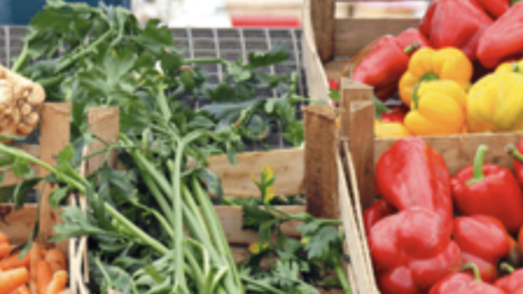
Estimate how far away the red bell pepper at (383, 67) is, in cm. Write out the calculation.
Endpoints: (417, 30), (375, 94)
Actual size ≈ 18.7 cm
Size in the image = √((417 - 375)² + (94 - 30)²) = 77 px
Focal length ≈ 1180 px
Depth = focal length · actual size / size in the image = 1180 · 18.7 / 77 = 286.6 cm
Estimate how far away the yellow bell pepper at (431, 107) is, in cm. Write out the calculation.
Endpoints: (404, 119), (466, 119)
Actual size ≈ 14.0 cm
Size in the image = 466 - 404 = 62 px
Depth = focal length · actual size / size in the image = 1180 · 14.0 / 62 = 266.5 cm
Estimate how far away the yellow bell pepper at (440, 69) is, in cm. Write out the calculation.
Endpoints: (397, 87), (472, 65)
Actual size ≈ 18.4 cm
Size in the image = √((472 - 397)² + (87 - 65)²) = 78 px
Depth = focal length · actual size / size in the image = 1180 · 18.4 / 78 = 278.4 cm
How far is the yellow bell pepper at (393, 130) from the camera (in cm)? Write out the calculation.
Endpoints: (373, 129), (408, 131)
Actual size ≈ 7.9 cm
Size in the image = √((408 - 373)² + (131 - 129)²) = 35 px
Depth = focal length · actual size / size in the image = 1180 · 7.9 / 35 = 266.3 cm
